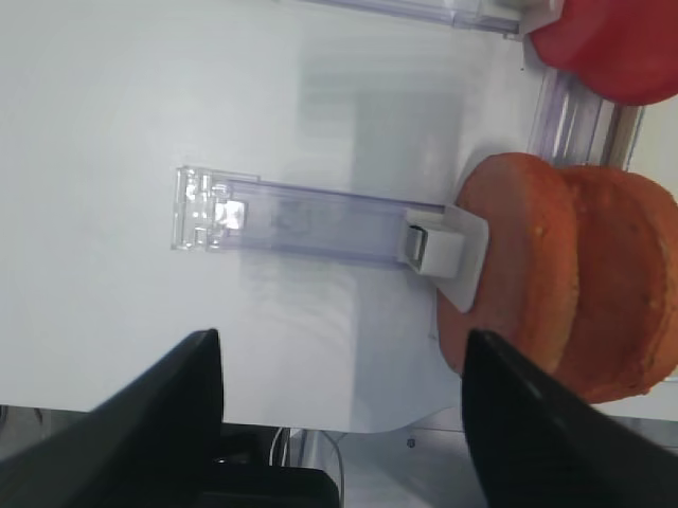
**Along the optical axis, what's the offset from the surface at [29, 460] to the surface at [493, 401]? Tell me briefly.**
By about 31 millimeters.

**Please tell me the depth of the surface at [522, 343] as seen from the camera. Tell me briefly.**
Roughly 166 millimeters.

**Where along the depth axis is the surface at [470, 413], counting from the camera? Tell me briefly.**
Depth: 113 millimeters.

**Tell me if the surface at [159, 356] is beyond 400 millimeters from the camera.**
No

